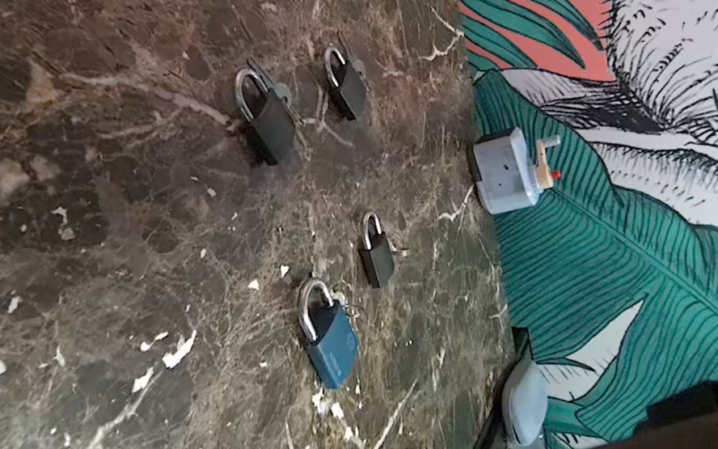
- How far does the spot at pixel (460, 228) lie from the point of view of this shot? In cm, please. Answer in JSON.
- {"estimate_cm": 61.5}
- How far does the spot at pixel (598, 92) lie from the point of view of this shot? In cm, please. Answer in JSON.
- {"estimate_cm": 71.1}
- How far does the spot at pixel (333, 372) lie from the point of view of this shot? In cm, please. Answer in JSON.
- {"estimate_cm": 33.9}
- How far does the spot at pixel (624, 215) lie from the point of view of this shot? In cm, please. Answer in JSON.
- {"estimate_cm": 73.3}
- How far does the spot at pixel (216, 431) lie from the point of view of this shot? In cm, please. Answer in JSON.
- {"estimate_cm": 26.7}
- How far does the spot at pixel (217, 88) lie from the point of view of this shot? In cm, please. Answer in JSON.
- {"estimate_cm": 28.2}
